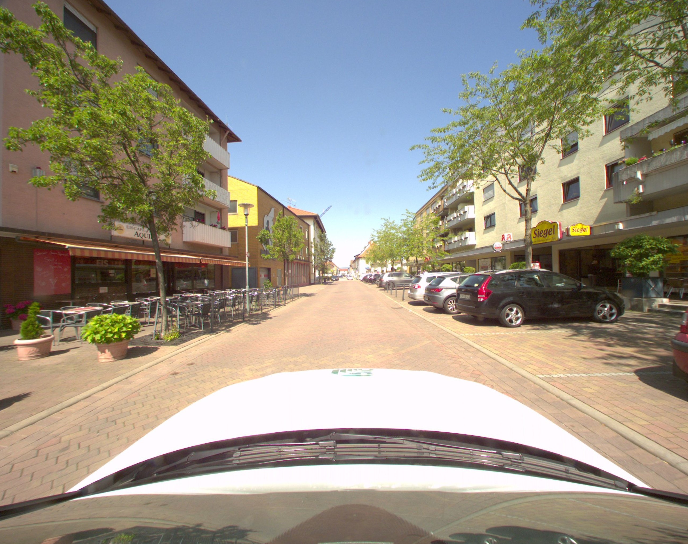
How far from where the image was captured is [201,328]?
784cm

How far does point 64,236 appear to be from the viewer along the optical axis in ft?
28.6

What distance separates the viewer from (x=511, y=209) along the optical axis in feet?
67.3

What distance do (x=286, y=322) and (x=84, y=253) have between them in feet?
21.0

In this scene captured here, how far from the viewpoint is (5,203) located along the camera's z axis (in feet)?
26.0

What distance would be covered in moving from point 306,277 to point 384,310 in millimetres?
31668

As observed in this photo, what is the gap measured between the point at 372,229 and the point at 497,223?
73.3ft

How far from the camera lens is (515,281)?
6.97 meters

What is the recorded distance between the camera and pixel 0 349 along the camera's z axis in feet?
18.8

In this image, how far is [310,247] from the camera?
147 feet

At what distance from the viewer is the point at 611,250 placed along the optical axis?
894 centimetres

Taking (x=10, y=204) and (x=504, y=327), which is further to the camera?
(x=10, y=204)

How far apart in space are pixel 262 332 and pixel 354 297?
1074 cm

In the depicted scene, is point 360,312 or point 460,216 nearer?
point 360,312

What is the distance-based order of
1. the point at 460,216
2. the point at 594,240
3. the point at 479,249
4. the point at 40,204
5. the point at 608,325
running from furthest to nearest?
the point at 460,216 → the point at 479,249 → the point at 594,240 → the point at 40,204 → the point at 608,325

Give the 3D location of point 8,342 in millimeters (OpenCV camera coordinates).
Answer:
(-8122, 1675, 6449)

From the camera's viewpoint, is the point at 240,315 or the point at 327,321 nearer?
the point at 327,321

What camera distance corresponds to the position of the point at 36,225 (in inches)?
340

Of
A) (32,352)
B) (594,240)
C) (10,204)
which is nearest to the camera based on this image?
(32,352)

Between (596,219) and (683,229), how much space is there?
3673 millimetres

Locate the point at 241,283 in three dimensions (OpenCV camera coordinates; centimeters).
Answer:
(-964, 108, 2466)

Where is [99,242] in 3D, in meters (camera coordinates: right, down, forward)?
(-9.04, -1.08, 9.75)

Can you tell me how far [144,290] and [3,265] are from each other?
6506 millimetres
